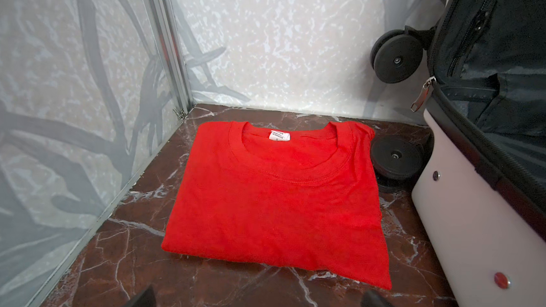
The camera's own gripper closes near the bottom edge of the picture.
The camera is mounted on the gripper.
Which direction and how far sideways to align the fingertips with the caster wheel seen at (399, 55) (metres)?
0.198 m to the right
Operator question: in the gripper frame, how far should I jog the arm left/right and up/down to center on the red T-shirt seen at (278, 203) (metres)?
0.027 m to the right / 0.048 m down
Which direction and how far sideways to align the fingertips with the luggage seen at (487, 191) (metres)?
0.169 m to the right
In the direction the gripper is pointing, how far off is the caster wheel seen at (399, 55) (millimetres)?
About 269 mm
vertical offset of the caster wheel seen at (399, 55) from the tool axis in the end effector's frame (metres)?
0.099 m up
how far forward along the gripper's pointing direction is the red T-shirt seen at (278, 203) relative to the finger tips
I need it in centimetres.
About 15.0 cm
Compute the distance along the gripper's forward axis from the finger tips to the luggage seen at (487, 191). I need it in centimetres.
About 7.1 cm
